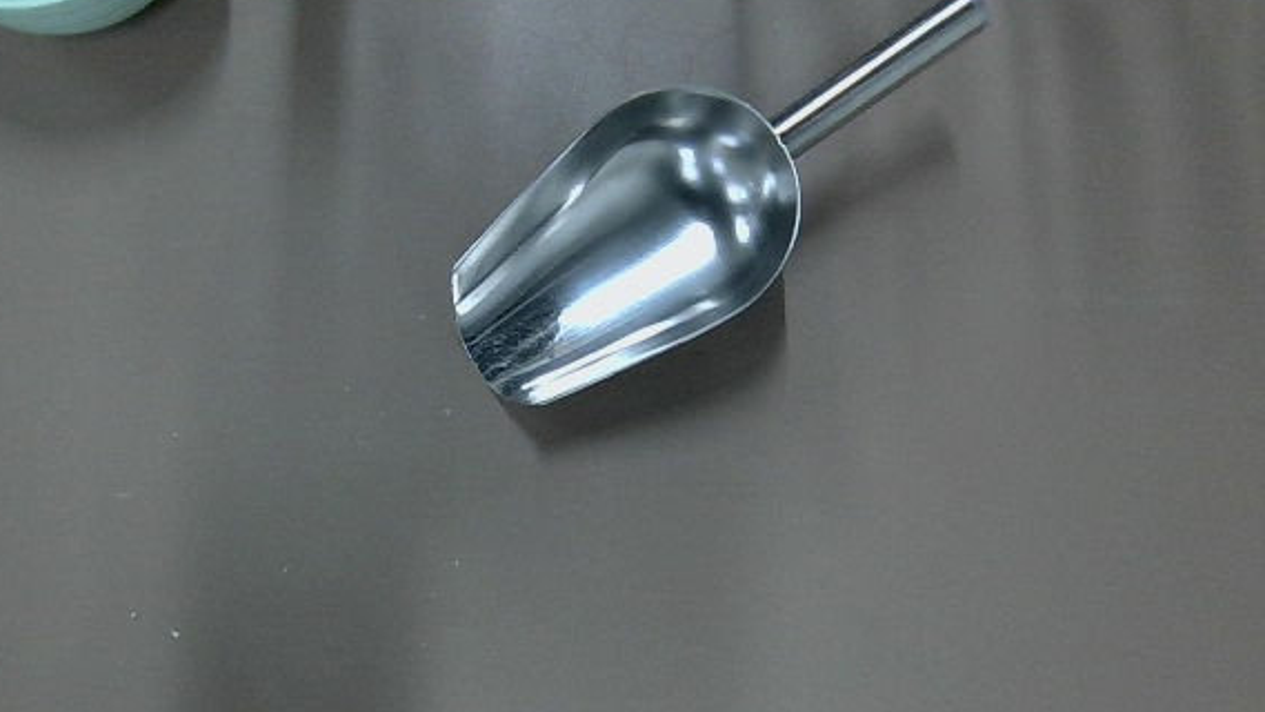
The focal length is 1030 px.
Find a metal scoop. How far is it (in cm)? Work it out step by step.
Pixel: (659, 225)
Edge pixels: (677, 89), (777, 273)
Span in the image = sqrt((777 - 677)**2 + (273 - 89)**2) = 209 px
Physical span ~ 8.3 cm
Distance = focal length * physical span / span in the image = 1030 * 8.3 / 209 = 40.9 cm
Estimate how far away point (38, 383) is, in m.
0.436
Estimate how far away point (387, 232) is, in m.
0.443
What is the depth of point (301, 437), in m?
0.430
